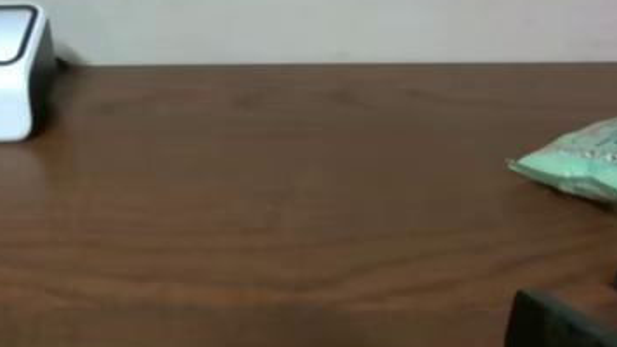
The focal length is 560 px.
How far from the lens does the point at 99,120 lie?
48.2 cm

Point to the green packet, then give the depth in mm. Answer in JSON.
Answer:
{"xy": [612, 157], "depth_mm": 411}

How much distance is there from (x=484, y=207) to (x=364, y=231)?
9.2 cm

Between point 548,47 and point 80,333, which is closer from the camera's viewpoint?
point 80,333

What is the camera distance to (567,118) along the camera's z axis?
21.23 inches

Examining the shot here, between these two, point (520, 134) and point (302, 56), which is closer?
point (520, 134)

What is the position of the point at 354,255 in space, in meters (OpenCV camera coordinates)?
(0.027, 0.051, 0.365)

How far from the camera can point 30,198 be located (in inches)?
15.09

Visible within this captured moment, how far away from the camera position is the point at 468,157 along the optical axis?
1.555 ft

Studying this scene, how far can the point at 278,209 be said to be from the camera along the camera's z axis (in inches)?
15.63

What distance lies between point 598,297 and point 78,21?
1.622 feet

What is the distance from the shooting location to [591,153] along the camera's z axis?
1.382 ft

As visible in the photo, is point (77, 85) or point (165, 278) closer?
point (165, 278)

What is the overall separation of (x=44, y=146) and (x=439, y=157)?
32.2 cm

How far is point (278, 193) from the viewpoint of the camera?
16.25 inches

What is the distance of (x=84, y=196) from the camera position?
38.9cm

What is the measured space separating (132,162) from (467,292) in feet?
0.839

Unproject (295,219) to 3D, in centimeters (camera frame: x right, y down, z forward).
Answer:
(-1.0, 3.1, 38.9)
